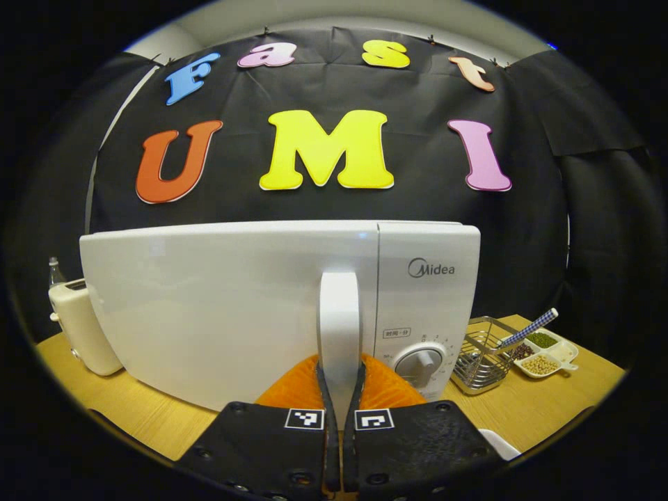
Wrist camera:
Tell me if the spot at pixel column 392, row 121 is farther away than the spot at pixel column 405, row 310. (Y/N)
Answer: Y
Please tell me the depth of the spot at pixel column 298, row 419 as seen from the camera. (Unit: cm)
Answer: 6.1
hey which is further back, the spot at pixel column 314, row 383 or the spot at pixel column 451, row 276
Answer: spot at pixel column 451, row 276
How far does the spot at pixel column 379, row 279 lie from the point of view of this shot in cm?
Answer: 12.7
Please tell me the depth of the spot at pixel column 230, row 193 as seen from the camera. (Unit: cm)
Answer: 49.7
